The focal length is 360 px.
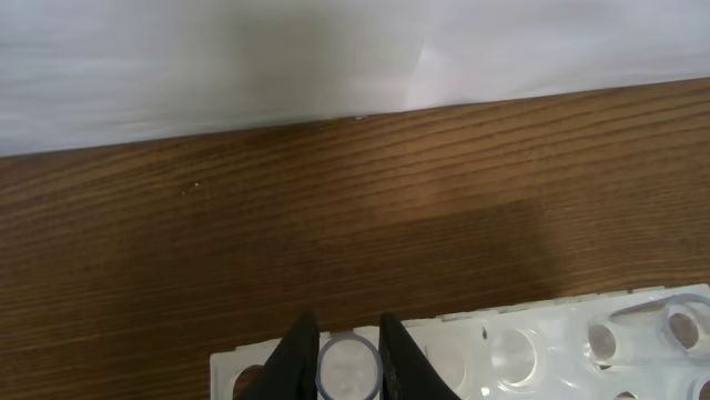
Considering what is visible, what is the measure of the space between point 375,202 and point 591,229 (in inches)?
5.58

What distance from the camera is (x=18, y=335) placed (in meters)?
0.21

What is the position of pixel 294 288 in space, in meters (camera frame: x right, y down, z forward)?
(-0.032, 0.052, 0.216)

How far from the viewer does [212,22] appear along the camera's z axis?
0.17 meters

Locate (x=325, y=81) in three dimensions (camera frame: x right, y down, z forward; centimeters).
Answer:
(-1.3, -7.3, 21.9)

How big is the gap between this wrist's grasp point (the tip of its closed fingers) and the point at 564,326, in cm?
7.7

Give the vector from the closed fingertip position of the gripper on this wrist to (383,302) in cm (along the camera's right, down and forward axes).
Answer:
(2.1, 2.5, 11.7)

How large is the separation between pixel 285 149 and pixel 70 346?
6.76 inches

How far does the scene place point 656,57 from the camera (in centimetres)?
24.0

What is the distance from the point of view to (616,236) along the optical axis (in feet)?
0.76

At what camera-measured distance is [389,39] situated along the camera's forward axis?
0.20 m

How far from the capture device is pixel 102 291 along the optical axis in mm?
215

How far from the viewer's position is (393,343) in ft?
0.26

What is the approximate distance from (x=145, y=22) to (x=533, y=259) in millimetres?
250

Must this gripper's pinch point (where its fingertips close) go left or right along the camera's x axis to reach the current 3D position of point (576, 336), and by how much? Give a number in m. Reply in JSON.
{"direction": "right", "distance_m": 0.077}

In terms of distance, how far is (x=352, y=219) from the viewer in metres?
0.23

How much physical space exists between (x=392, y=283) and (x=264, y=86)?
14.2 cm

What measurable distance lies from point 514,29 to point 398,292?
0.542ft

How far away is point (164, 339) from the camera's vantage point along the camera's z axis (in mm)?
206

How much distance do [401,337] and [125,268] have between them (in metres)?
0.20

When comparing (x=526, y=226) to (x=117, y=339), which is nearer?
(x=117, y=339)

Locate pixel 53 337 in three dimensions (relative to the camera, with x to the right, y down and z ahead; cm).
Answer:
(-17.0, 7.9, 20.6)

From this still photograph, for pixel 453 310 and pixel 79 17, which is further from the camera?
pixel 453 310

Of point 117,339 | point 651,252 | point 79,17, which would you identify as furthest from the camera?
point 651,252

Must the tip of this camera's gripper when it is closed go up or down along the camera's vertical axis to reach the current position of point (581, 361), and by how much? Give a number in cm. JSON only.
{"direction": "down", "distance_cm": 1.8}

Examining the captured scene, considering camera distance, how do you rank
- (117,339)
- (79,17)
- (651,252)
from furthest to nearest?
(651,252), (117,339), (79,17)
